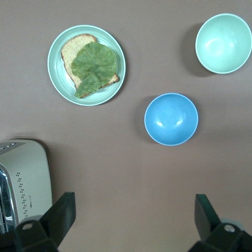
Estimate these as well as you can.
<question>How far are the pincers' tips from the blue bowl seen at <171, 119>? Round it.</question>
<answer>0.41m</answer>
